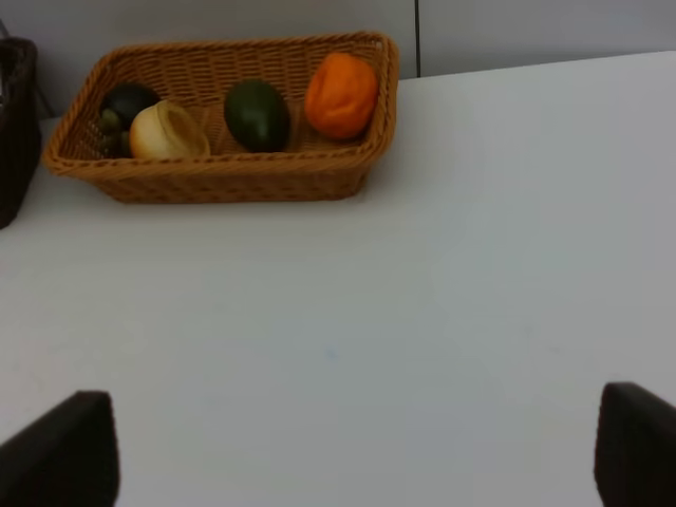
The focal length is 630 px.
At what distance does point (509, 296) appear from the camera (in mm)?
459

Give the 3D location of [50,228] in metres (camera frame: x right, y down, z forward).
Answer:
(-0.257, -0.026, 0.577)

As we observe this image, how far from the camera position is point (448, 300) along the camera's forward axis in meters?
0.463

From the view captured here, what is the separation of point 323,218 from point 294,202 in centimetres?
3.5

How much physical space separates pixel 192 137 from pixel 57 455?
0.504m

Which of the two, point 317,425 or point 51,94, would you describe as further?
point 51,94

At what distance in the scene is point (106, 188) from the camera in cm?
55.3

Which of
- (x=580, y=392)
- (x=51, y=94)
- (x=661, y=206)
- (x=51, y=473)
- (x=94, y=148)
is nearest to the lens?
(x=51, y=473)

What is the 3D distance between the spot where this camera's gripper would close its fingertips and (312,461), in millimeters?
288

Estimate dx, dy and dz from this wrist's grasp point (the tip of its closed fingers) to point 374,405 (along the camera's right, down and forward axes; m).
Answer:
(0.020, 0.065, 0.293)

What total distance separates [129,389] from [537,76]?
0.480m

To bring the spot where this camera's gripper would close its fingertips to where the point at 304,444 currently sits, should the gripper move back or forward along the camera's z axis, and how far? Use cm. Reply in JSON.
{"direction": "forward", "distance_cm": 28.0}

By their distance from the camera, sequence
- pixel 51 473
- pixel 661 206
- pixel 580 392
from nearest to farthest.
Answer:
pixel 51 473, pixel 580 392, pixel 661 206

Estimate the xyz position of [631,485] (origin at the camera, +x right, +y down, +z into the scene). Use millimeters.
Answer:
(49, 38, 107)

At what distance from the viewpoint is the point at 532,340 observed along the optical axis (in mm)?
431

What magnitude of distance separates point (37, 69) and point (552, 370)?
0.626 meters

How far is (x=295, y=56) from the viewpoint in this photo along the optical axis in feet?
2.084

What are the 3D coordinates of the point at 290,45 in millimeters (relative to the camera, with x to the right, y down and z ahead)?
(-44, -208, 629)

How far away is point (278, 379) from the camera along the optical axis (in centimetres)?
43.5

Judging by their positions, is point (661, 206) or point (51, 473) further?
point (661, 206)

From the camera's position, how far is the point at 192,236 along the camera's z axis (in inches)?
21.52

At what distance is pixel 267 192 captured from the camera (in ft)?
1.789

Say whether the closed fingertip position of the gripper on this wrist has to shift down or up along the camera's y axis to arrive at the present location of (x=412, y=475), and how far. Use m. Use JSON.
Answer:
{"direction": "down", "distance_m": 0.098}

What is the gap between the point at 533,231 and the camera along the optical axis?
49.8 cm

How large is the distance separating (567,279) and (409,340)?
0.125 metres

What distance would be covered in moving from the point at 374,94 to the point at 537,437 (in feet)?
1.052

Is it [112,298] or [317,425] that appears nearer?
[317,425]
